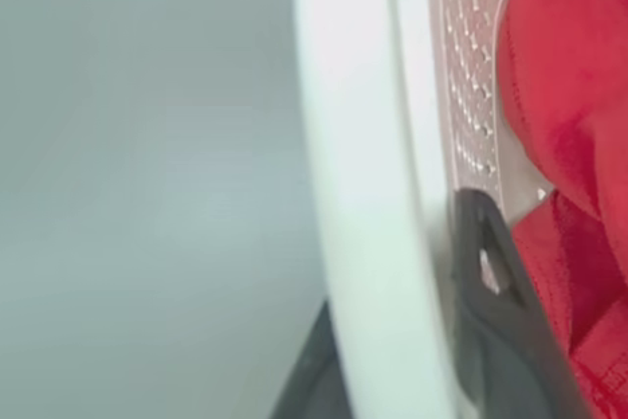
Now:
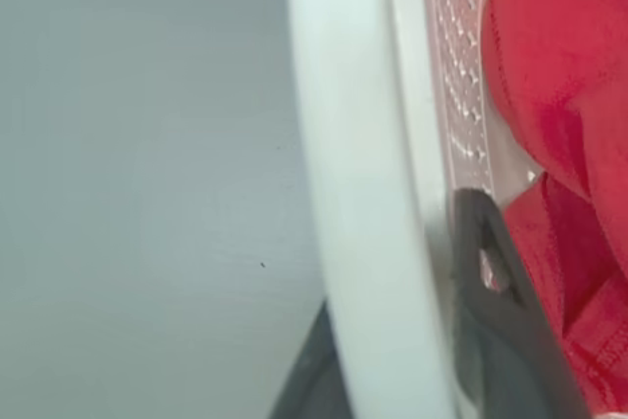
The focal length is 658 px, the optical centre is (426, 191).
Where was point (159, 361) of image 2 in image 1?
[188, 20]
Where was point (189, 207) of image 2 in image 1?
out of view
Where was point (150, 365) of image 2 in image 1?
[183, 23]
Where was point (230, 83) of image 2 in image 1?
out of view
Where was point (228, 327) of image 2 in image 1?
out of view
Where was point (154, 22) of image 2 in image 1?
out of view
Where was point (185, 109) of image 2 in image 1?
out of view
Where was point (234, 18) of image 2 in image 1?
out of view
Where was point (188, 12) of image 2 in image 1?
out of view
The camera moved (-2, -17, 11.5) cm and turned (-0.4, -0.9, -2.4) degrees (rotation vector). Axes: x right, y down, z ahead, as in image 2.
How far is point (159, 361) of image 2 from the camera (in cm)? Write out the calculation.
Match in image 1: (188, 20)
Lens distortion: small
Corrected for the turn = (188, 20) rotated by (0.4, 0.9, 2.4) degrees = (207, 6)
Parallax in y = 6 - 361 = -355 px
Pixels from centre = 6 - 191 = -185 px
Depth = (focal length * move down - pixels from centre * move ahead) / parallax = (658 * (-17) - (-185) * 11.5) / (-355) = (-11186 - (-2127.5)) / (-355) = -9058.5 / (-355) = 25.5 cm
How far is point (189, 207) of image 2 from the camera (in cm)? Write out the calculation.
Match in image 1: out of view, so can't triangulate
Depth by eye ≈ 25.4 cm
